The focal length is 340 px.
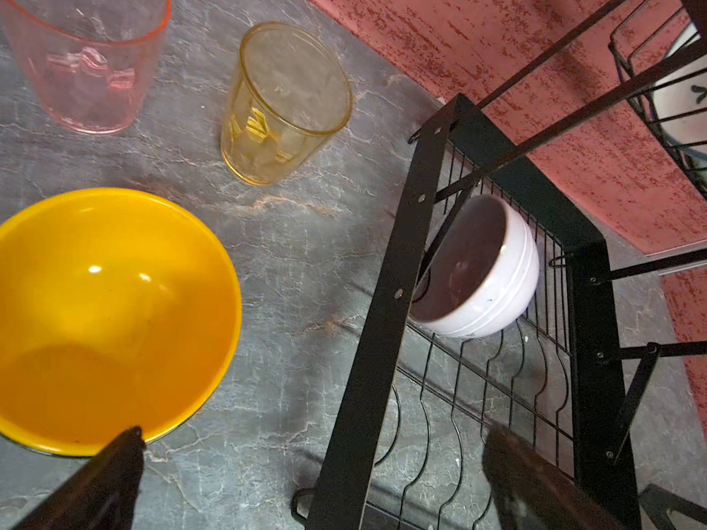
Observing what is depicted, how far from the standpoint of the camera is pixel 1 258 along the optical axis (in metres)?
0.131

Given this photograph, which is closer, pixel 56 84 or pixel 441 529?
pixel 56 84

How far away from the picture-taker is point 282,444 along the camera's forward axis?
239mm

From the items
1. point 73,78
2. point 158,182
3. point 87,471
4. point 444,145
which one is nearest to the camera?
point 87,471

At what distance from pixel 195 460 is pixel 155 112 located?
235 mm

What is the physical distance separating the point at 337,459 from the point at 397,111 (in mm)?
368

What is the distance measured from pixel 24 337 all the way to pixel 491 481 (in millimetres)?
197

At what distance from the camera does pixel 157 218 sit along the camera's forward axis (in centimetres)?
17.5

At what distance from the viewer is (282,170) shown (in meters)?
0.256

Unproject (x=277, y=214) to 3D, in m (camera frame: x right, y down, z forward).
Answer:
(-0.067, -0.041, 0.289)

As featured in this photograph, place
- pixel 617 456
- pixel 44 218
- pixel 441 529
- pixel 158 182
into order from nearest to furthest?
pixel 44 218, pixel 158 182, pixel 441 529, pixel 617 456

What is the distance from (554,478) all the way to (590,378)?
0.403 metres

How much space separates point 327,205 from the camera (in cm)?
32.4

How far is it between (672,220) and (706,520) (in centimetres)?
60.1

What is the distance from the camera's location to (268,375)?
0.809 ft

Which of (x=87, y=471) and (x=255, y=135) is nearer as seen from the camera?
(x=87, y=471)

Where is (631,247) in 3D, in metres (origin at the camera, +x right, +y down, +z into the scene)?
(0.525, -0.034, 0.730)

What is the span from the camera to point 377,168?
379 millimetres

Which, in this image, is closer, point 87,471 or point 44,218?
point 87,471

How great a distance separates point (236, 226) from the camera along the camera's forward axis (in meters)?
0.264

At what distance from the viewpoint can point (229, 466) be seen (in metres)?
0.216

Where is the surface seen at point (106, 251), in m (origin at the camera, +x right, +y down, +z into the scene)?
(-0.139, -0.007, 0.179)

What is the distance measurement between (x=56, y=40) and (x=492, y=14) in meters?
0.454
